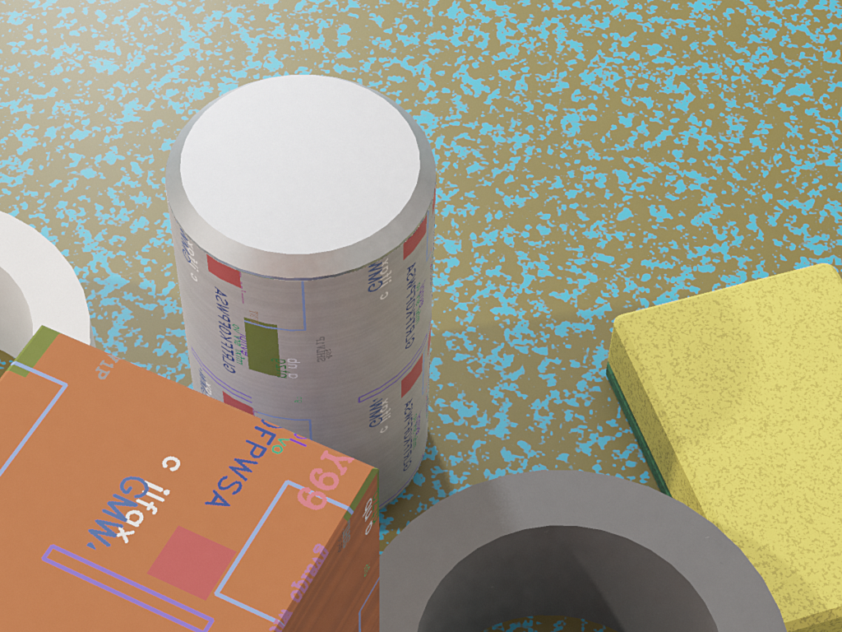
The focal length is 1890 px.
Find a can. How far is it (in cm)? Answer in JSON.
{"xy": [311, 264], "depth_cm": 44.0}
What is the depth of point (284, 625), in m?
0.267
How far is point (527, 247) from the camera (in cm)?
60.0
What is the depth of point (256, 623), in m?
0.267
